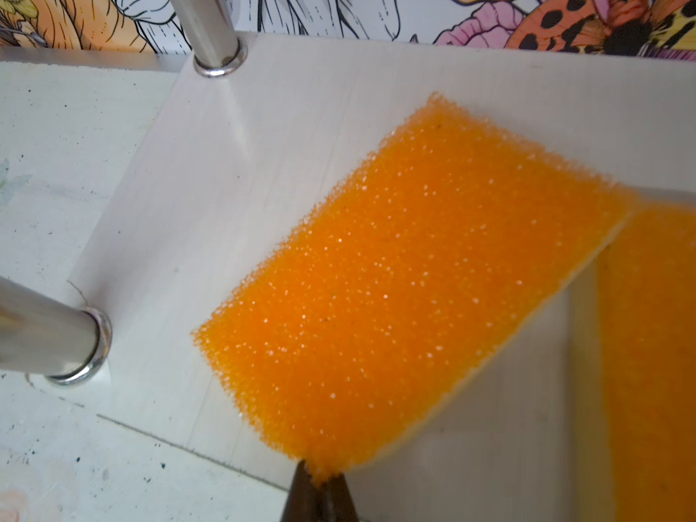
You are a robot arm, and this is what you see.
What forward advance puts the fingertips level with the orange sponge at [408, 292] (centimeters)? 2.7 centimeters
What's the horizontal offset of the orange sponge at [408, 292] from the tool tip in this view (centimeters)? 2.6 centimeters right
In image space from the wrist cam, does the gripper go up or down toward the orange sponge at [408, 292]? Up
